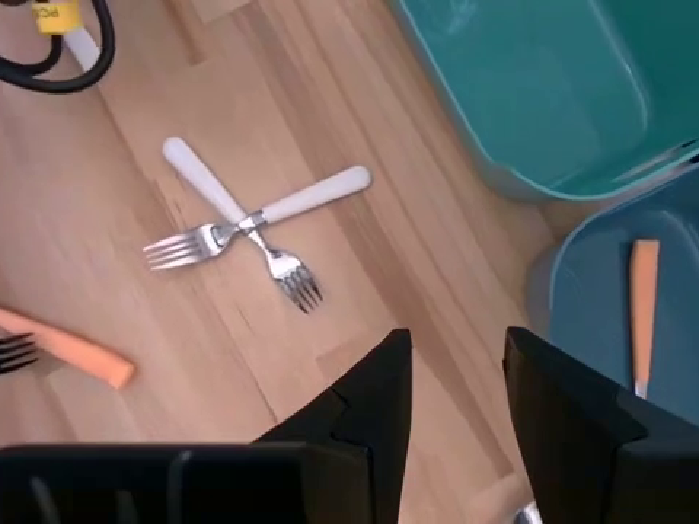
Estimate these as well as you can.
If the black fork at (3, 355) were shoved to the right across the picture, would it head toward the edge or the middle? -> the middle
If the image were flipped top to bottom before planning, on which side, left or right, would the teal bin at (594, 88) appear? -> right
